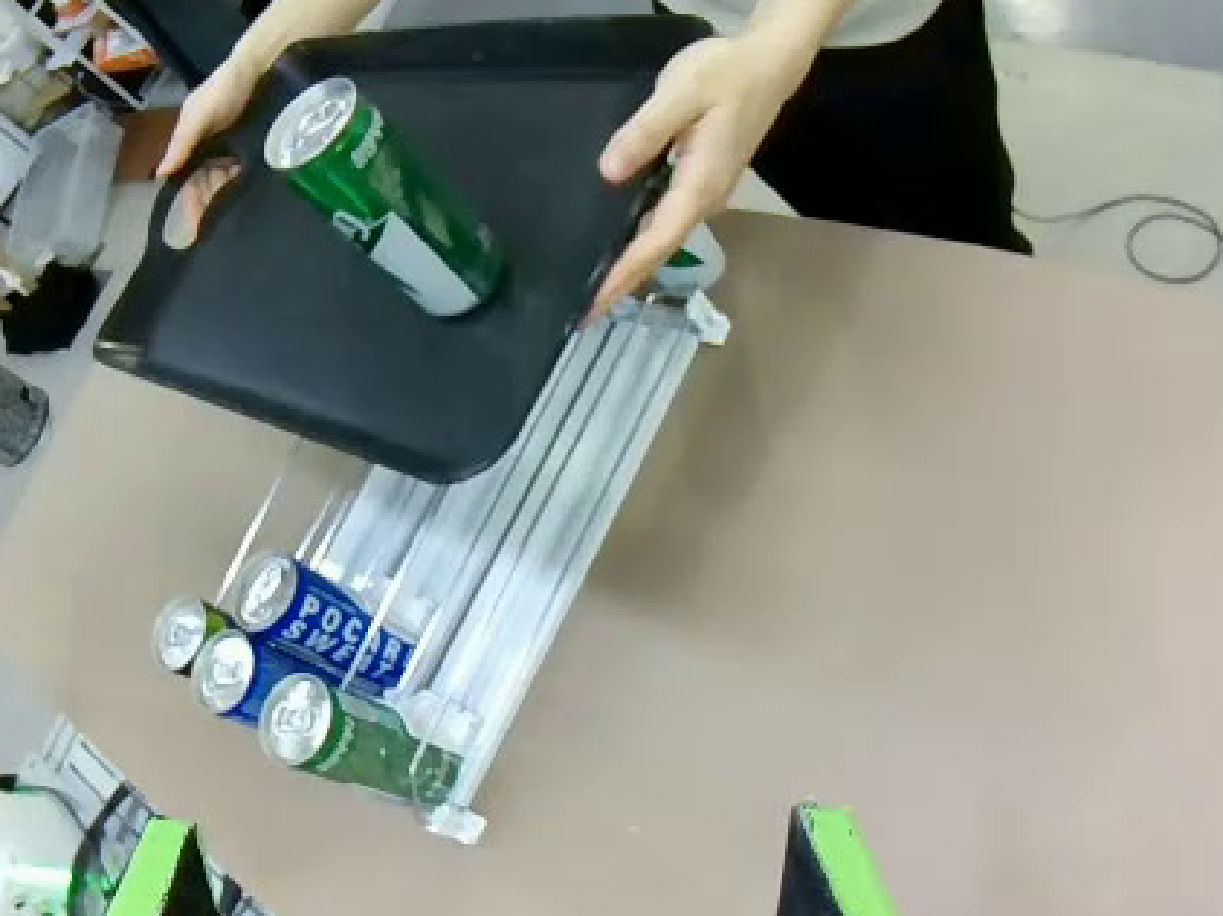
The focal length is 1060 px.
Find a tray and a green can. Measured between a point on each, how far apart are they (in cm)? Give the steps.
Tray: pixel (265, 320), depth ≈ 64.3 cm
Green can: pixel (334, 146), depth ≈ 44.9 cm
Offset across the image ≈ 8.9 cm
Depth offset = 64.3 - 44.9 = 19.4 cm
Total distance = √(offset across the image² + depth offset²) = √(8.9² + 19.4²) = 21.3 cm
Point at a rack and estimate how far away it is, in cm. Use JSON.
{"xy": [470, 566], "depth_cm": 71.6}
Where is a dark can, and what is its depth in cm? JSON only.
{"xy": [282, 601], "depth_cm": 60.3}
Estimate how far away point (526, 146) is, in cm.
57.9
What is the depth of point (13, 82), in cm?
346.9
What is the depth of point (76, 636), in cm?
93.7
